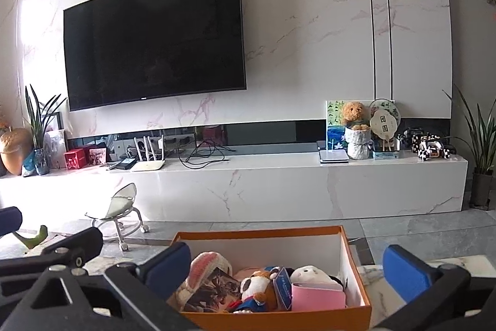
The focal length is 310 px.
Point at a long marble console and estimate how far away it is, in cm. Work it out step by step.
Pixel: (285, 186)
Opposite edges: (228, 157), (230, 221)
Size in pixels = sqrt((230 - 228)**2 + (221 - 157)**2) = 64 px
Real size ~ 34.7 cm
Depth = focal length * real size / size in pixels = 310 * 34.7 / 64 = 168.1 cm
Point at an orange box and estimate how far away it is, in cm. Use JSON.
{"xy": [320, 246], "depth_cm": 53.9}
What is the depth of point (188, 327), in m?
0.061
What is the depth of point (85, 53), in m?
1.518
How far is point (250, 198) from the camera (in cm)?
161.8
